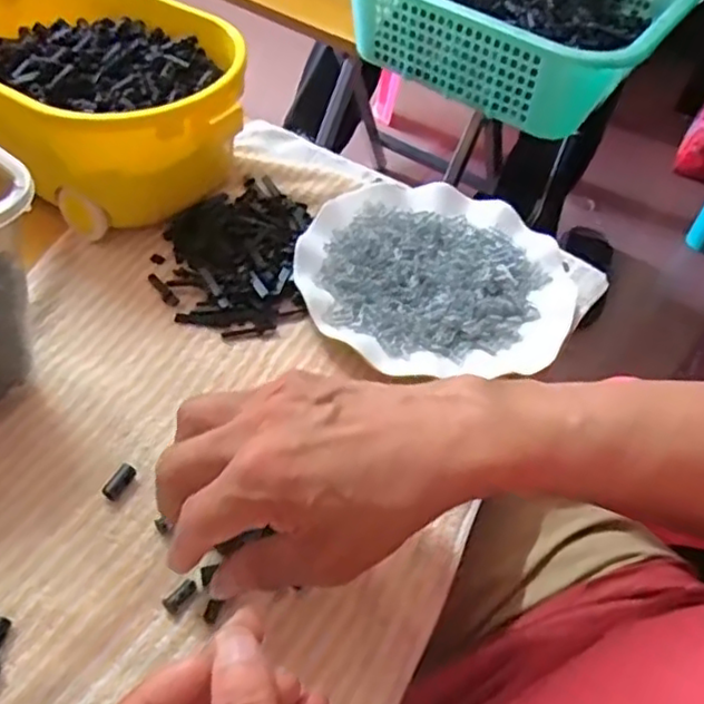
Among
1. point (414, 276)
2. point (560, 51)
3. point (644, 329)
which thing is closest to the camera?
point (414, 276)

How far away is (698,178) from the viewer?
5.041 feet

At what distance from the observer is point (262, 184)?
544 millimetres

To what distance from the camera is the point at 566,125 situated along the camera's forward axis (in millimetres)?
636

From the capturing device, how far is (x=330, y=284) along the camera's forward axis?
467 millimetres

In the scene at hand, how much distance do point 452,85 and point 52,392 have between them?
0.450 metres

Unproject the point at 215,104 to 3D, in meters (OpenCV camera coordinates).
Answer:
(-0.085, -0.155, 0.443)

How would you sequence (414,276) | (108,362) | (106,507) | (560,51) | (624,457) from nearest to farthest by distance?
1. (624,457)
2. (106,507)
3. (108,362)
4. (414,276)
5. (560,51)

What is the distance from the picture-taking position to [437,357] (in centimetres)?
44.5

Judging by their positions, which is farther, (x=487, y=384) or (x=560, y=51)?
(x=560, y=51)

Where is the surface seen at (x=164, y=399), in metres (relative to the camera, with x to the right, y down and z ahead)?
(-0.109, 0.027, 0.416)

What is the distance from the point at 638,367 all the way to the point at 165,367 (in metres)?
1.081

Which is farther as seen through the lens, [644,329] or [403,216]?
[644,329]

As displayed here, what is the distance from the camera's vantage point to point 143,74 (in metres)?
0.486

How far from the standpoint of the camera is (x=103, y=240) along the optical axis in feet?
1.617

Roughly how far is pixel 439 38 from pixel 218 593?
0.511 meters

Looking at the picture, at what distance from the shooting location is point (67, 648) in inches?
12.83

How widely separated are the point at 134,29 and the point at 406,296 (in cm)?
28.9

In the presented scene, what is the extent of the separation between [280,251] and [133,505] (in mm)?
191

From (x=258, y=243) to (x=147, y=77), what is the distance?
0.462ft

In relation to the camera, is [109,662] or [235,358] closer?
[109,662]

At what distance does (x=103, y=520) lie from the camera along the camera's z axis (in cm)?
36.8

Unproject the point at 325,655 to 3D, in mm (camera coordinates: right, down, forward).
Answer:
(-12, 136, 328)
